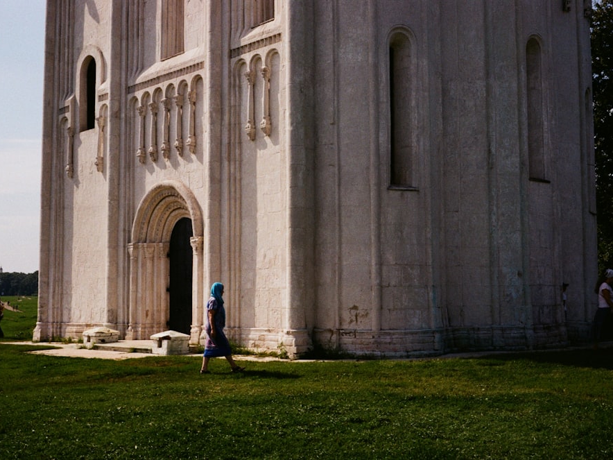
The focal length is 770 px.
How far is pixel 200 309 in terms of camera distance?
19.4 m

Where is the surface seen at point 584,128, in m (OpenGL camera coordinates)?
(7.99, 2.91, -22.28)

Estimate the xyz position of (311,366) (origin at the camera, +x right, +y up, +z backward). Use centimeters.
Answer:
(10, -262, -1480)

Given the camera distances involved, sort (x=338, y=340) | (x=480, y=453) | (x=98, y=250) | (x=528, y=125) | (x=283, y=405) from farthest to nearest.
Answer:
(x=98, y=250) > (x=528, y=125) > (x=338, y=340) > (x=283, y=405) > (x=480, y=453)

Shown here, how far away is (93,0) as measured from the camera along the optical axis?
24306 mm

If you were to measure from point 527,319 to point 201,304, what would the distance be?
7963 millimetres

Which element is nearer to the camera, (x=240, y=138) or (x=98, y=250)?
(x=240, y=138)

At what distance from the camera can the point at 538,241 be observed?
19.2 m

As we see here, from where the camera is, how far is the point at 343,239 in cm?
1689

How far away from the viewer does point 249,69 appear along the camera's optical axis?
1870 centimetres

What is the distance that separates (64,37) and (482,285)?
16.1 meters

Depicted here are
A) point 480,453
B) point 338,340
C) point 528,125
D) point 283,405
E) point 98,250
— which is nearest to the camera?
point 480,453

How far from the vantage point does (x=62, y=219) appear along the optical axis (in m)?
25.1

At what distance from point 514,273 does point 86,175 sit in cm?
1344

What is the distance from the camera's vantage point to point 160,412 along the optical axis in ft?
34.3

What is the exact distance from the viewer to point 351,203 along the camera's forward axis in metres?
16.9

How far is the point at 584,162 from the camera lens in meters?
21.9

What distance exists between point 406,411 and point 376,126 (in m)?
7.88

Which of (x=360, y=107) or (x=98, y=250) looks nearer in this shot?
(x=360, y=107)

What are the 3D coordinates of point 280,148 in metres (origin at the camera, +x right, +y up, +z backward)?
(-0.60, 1.86, -17.66)

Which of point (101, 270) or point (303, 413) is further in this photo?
point (101, 270)

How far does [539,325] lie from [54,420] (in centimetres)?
1254

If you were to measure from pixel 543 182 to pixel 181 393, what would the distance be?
37.8 ft
